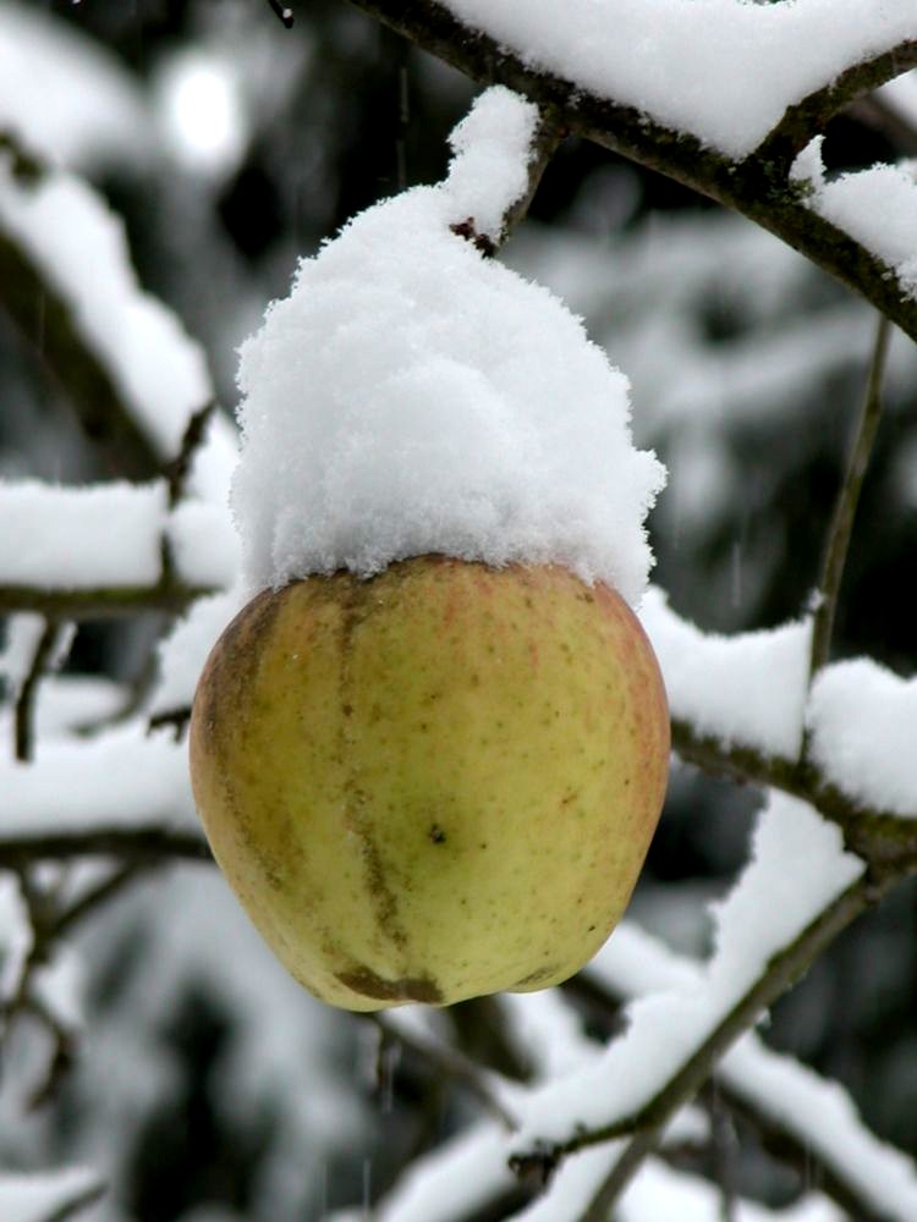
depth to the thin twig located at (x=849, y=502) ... 47.3 cm
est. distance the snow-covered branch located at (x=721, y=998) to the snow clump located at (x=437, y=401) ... 17.5 cm
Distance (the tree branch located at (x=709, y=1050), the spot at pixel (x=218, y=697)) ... 13.6 cm
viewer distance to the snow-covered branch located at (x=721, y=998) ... 49.6 cm
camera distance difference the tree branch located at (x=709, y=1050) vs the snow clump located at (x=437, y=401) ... 8.5 cm
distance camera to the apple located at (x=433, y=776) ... 36.2 cm
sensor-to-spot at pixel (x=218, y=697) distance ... 38.3 cm
